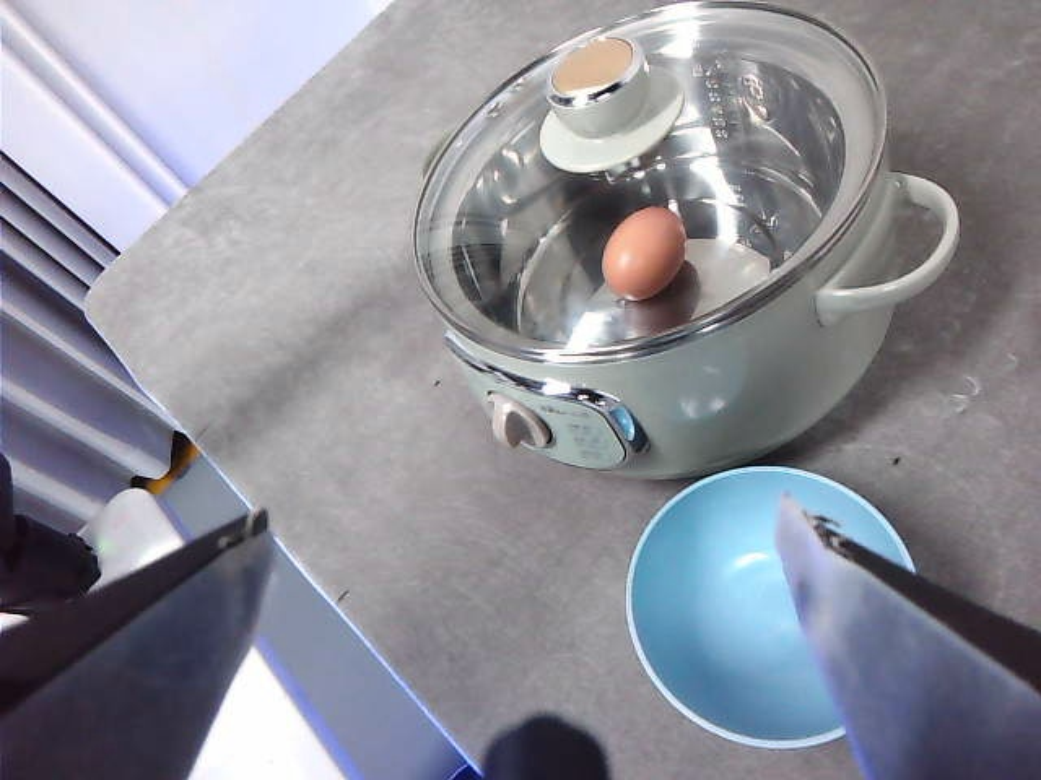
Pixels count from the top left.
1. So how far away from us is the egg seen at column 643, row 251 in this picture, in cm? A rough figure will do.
40cm
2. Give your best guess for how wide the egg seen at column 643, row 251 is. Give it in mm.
53mm
